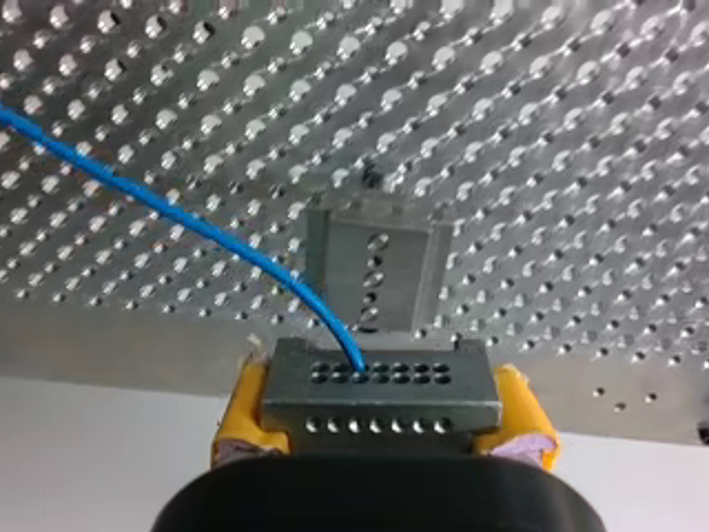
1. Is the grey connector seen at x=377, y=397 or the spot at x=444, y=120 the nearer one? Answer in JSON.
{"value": "grey connector seen at x=377, y=397"}
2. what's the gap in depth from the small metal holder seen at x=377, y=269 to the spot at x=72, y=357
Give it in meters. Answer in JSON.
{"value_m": 0.187}
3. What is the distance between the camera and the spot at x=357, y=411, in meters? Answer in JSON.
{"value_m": 0.110}
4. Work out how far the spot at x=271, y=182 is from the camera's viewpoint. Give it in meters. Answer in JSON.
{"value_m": 0.317}
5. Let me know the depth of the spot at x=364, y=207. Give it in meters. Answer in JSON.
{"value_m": 0.199}
